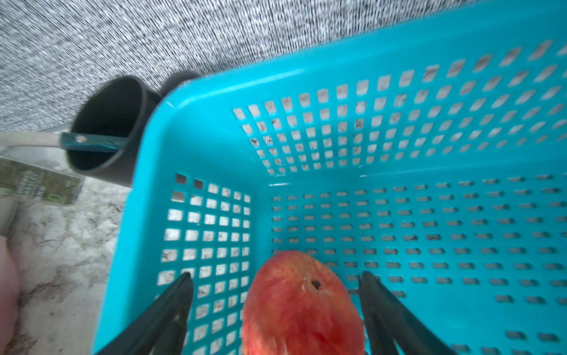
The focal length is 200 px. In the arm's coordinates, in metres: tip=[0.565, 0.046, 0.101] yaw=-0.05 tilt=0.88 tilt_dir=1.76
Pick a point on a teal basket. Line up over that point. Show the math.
Teal basket: at (214, 88)
Where the gripper would land: (283, 282)
Error right in the picture ≈ -0.030 m
Error up in the picture ≈ 0.094 m
Picture right, in the arm's axes = (cos(yaw), sin(yaw)) = (cos(-0.05), sin(-0.05)) = (0.999, -0.050)
Picture up, in the arm's axes = (-sin(yaw), cos(yaw)) = (0.050, 0.999)
Move = error right × picture right + error up × picture up = -0.030 × (0.999, -0.050) + 0.094 × (0.050, 0.999) = (-0.025, 0.095) m
Goal = tip + move = (0.565, 0.046) + (-0.025, 0.095) = (0.540, 0.141) m
Length of the move = √((-0.025)² + 0.095²) = 0.098 m
Already lined up (within 0.02 m)? 0.098 ≥ 0.02, so no
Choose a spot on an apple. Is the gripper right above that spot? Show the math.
Apple: at (302, 303)
Where the gripper would land: (283, 282)
Error right in the picture ≈ 0.010 m
Error up in the picture ≈ -0.008 m
Picture right, in the arm's axes = (cos(yaw), sin(yaw)) = (cos(-0.05), sin(-0.05)) = (0.999, -0.050)
Picture up, in the arm's axes = (-sin(yaw), cos(yaw)) = (0.050, 0.999)
Move = error right × picture right + error up × picture up = 0.010 × (0.999, -0.050) + (-0.008) × (0.050, 0.999) = (0.010, -0.008) m
Goal = tip + move = (0.565, 0.046) + (0.010, -0.008) = (0.575, 0.038) m
Length of the move = √(0.010² + (-0.008)²) = 0.013 m
Lined up (within 0.02 m)? 0.013 < 0.02, so yes
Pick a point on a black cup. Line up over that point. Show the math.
Black cup: at (114, 123)
Where the gripper would land: (283, 282)
Error right in the picture ≈ -0.157 m
Error up in the picture ≈ 0.115 m
Picture right, in the arm's axes = (cos(yaw), sin(yaw)) = (cos(-0.05), sin(-0.05)) = (0.999, -0.050)
Picture up, in the arm's axes = (-sin(yaw), cos(yaw)) = (0.050, 0.999)
Move = error right × picture right + error up × picture up = -0.157 × (0.999, -0.050) + 0.115 × (0.050, 0.999) = (-0.151, 0.123) m
Goal = tip + move = (0.565, 0.046) + (-0.151, 0.123) = (0.414, 0.169) m
Length of the move = √((-0.151)² + 0.123²) = 0.195 m
Already lined up (within 0.02 m)? 0.195 ≥ 0.02, so no
